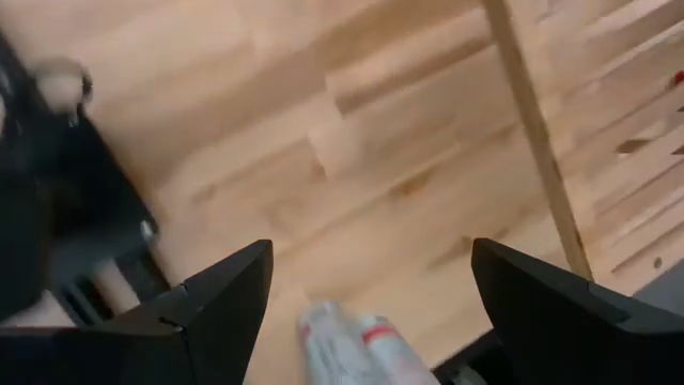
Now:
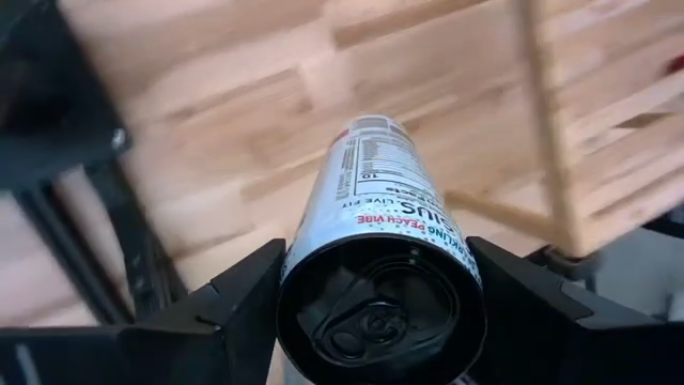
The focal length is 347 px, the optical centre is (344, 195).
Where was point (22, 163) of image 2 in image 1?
[62, 263]
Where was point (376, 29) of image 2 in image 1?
[380, 92]
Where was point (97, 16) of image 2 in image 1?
[121, 117]
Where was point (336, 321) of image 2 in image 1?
moved
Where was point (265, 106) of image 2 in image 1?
[281, 177]
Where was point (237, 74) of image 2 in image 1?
[252, 151]
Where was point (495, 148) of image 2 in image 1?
[507, 187]
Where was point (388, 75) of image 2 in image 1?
[395, 133]
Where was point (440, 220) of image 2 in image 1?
moved
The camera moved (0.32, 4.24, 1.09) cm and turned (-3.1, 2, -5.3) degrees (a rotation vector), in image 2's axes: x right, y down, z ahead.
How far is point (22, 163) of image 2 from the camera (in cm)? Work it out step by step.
Match in image 1: (62, 263)
Lens distortion: small
Without the rotation = (62, 263) rotated by (3.1, -2, 5.3) degrees = (39, 218)
Parallax in y = 218 − 163 = 55 px
Pixels from centre = 218 − 195 = 23 px
Depth = (focal length × move down − pixels from centre × move ahead) / parallax = (347 × 4.24 − 23 × 1.09) / 55 = (1471.28 − 25.07) / 55 = 1446.21 / 55 = 26.3 cm
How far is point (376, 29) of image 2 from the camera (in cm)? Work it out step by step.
Match in image 1: (380, 92)
Lens distortion: small
Without the rotation = (380, 92) rotated by (3.1, -2, 5.3) degrees = (379, 75)
Parallax in y = 75 − 29 = 46 px
Pixels from centre = 75 − 195 = -120 px
Depth = (focal length × move down − pixels from centre × move ahead) / parallax = (347 × 4.24 − (-120) × 1.09) / 46 = (1471.28 − (-130.8)) / 46 = 1602.08 / 46 = 34.8 cm
